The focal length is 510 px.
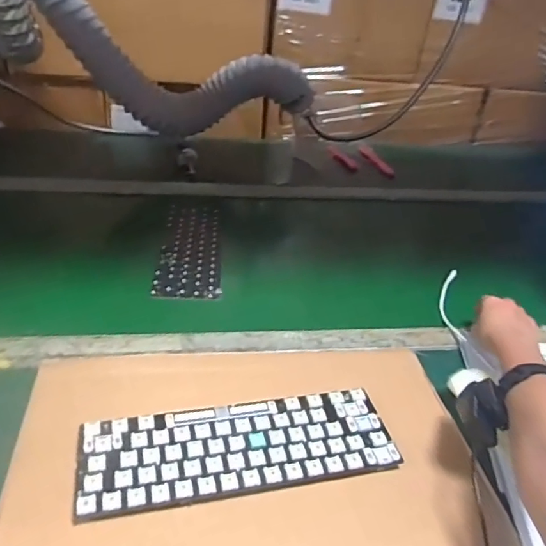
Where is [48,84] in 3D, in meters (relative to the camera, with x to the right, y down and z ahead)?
(-0.488, -0.409, 1.118)

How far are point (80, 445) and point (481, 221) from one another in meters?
0.853

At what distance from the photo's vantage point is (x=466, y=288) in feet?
3.514

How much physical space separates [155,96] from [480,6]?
0.777 m

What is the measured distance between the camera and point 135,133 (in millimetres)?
1196

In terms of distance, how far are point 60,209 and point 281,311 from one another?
0.567 metres

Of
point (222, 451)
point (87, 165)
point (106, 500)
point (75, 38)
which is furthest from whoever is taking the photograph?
point (87, 165)

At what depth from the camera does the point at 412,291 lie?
3.777ft

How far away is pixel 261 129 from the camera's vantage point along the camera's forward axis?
1268mm

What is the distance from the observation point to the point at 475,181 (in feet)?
4.276

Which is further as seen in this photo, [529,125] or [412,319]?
[529,125]

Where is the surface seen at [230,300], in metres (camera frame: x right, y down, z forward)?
(-0.107, 0.070, 1.290)

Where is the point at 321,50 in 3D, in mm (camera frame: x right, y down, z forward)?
(118, -539, 1245)

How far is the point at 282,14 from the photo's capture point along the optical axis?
116.2 centimetres

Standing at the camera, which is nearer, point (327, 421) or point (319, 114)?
point (327, 421)

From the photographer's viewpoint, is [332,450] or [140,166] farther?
[140,166]

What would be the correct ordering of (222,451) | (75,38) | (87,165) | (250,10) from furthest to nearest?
1. (87,165)
2. (250,10)
3. (75,38)
4. (222,451)

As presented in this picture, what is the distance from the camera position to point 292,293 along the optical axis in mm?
1269

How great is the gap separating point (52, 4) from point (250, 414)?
2.499ft

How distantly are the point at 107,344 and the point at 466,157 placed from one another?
103.8cm

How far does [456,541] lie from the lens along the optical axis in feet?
1.387

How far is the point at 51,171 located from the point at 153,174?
0.241 m

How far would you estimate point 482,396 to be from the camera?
460 millimetres
